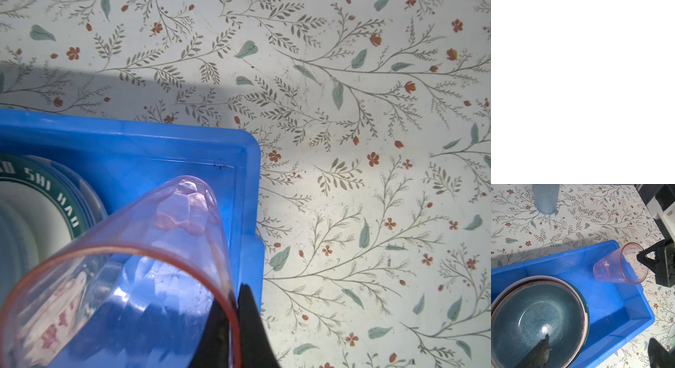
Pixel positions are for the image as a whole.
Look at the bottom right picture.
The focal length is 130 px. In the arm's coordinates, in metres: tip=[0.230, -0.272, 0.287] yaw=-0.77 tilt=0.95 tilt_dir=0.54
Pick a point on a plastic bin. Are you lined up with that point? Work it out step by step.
Plastic bin: at (621, 316)
Where the gripper would land if it went straight down: (564, 340)
Offset right in the picture ≈ 0.184 m
Offset up in the picture ≈ 0.059 m
Picture right, in the arm's axes = (cos(yaw), sin(yaw)) = (cos(-0.77), sin(-0.77)) = (0.718, -0.696)
Picture up, in the arm's axes = (-sin(yaw), cos(yaw)) = (0.696, 0.718)
Move = offset right × picture right + offset up × picture up = 0.184 × (0.718, -0.696) + 0.059 × (0.696, 0.718) = (0.173, -0.086) m
Goal = tip + move = (0.230, -0.272) + (0.173, -0.086) = (0.403, -0.358) m
Distance to move = √(0.173² + (-0.086)²) = 0.193 m
Lined up (within 0.02 m)? 0.193 ≥ 0.02, so no
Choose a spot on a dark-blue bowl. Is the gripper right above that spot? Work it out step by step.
Dark-blue bowl: at (537, 316)
Where the gripper would land if it went straight down: (564, 340)
Offset right in the picture ≈ -0.055 m
Offset up in the picture ≈ 0.040 m
Picture right, in the arm's axes = (cos(yaw), sin(yaw)) = (cos(-0.77), sin(-0.77)) = (0.718, -0.696)
Picture up, in the arm's axes = (-sin(yaw), cos(yaw)) = (0.696, 0.718)
Move = offset right × picture right + offset up × picture up = -0.055 × (0.718, -0.696) + 0.040 × (0.696, 0.718) = (-0.012, 0.067) m
Goal = tip + move = (0.230, -0.272) + (-0.012, 0.067) = (0.218, -0.205) m
Distance to move = √((-0.012)² + 0.067²) = 0.068 m
Lined up (within 0.02 m)? 0.068 ≥ 0.02, so no
